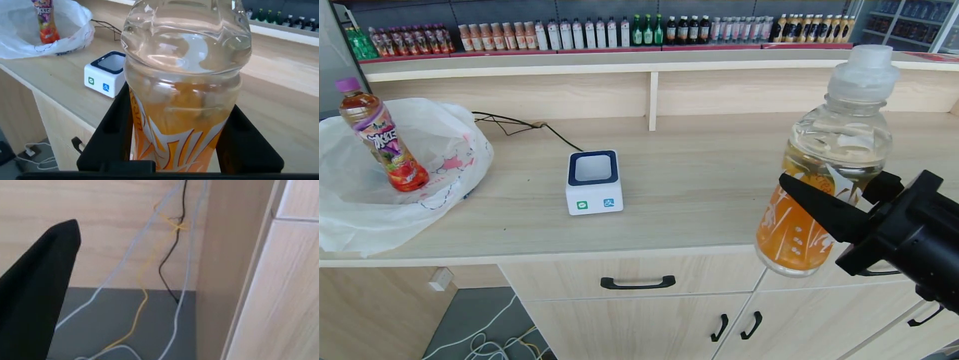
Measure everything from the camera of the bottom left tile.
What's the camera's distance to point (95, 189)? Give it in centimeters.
95.6 cm

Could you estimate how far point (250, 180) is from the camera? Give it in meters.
0.447 m

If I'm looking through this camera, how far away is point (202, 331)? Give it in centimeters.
96.7 cm

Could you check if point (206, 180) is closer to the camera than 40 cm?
no

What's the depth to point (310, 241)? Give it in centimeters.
40.1 cm

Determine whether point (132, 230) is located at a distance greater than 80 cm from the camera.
yes

